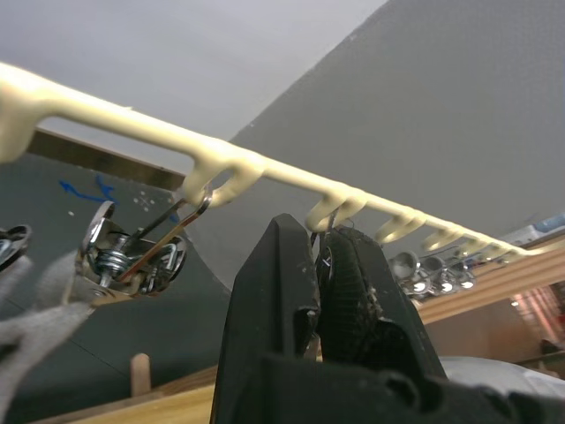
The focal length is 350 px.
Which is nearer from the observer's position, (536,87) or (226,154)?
(226,154)

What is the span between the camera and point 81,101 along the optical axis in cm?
6.3

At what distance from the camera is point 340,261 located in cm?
7.8

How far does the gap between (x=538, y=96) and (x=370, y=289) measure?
67.1cm

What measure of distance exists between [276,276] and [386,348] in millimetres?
24

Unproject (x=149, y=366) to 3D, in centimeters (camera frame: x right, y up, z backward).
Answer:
(-31.8, -37.5, -83.2)

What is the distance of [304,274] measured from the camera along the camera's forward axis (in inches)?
2.74

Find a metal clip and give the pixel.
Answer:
[326, 251]

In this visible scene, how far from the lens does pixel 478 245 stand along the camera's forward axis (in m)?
0.14

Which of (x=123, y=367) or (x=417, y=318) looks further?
(x=123, y=367)

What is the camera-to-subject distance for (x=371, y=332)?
2.43 inches

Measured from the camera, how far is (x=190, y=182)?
87 millimetres

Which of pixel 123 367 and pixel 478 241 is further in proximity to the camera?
pixel 123 367

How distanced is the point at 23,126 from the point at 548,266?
1.571ft

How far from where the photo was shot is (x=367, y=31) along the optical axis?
2.636ft

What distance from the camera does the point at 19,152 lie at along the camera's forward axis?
7.2cm

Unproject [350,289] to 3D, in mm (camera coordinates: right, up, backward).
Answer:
(14, -16, -70)
